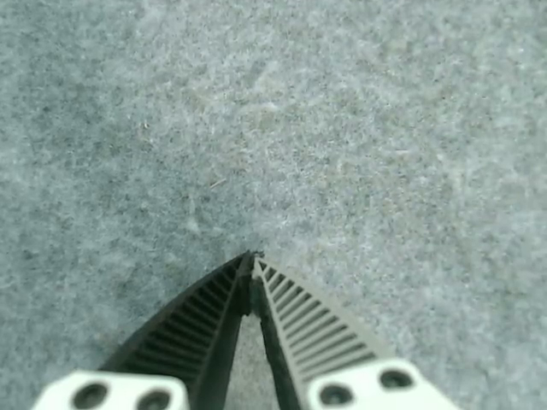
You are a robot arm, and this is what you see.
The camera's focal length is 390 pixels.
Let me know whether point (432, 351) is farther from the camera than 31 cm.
No.
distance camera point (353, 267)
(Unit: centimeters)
13.4 cm.
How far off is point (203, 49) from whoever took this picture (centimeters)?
14.3 cm.
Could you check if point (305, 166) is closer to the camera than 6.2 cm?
No.
